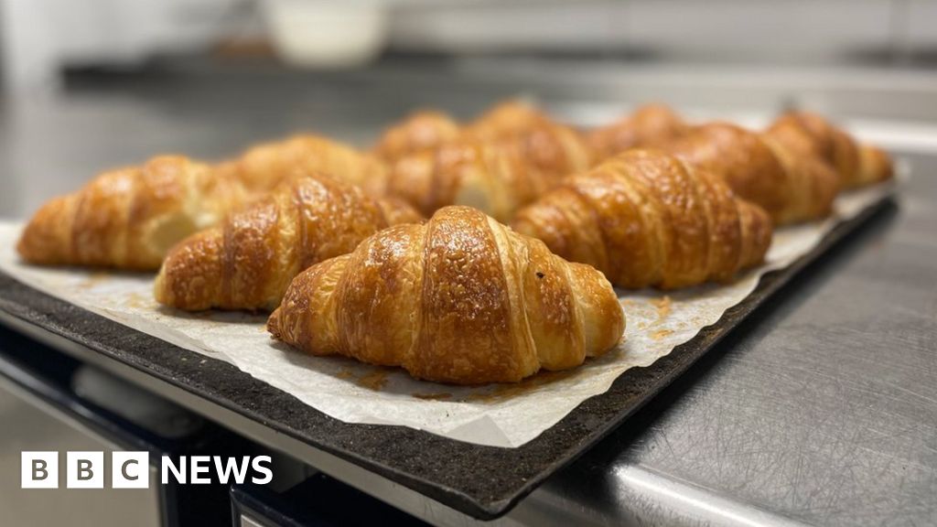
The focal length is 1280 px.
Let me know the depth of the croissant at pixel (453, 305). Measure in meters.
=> 0.520 meters.
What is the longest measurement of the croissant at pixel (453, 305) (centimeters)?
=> 14.0 centimeters.
